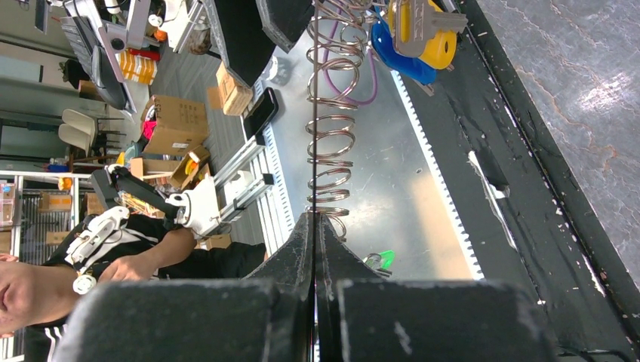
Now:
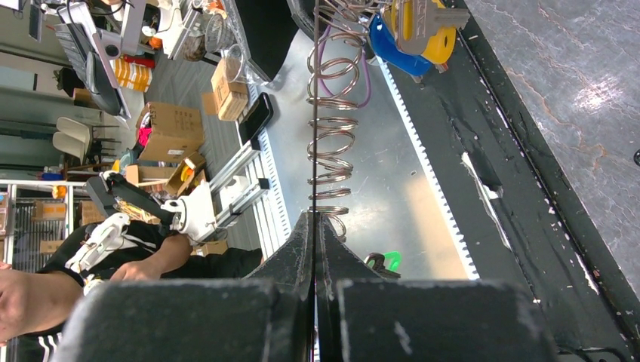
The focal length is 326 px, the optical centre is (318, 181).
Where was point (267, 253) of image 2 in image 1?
[271, 248]
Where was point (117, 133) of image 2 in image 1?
[122, 125]
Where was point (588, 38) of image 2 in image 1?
[601, 36]
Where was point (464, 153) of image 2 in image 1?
[471, 152]
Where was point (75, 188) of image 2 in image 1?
[81, 180]
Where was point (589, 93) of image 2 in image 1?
[601, 93]
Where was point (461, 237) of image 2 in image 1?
[466, 236]
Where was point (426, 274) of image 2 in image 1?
[429, 273]
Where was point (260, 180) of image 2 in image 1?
[265, 175]
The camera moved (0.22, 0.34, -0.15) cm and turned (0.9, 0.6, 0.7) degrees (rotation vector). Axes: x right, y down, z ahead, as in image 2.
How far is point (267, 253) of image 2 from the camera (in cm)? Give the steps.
Same point in image 1: (271, 248)
Lens distortion: small
Corrected for the turn = (271, 248) rotated by (-0.9, -0.6, -0.7) degrees = (268, 254)
Shift in x = 268 - 267 = 1 px, too small to triangulate
Depth by eye ≈ 78.0 cm
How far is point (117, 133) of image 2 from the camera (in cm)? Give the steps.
Same point in image 1: (122, 125)
Lens distortion: small
Corrected for the turn = (122, 125) rotated by (-0.9, -0.6, -0.7) degrees = (117, 132)
Shift in y = 132 - 133 = -1 px, too small to triangulate
Depth by eye ≈ 492.6 cm
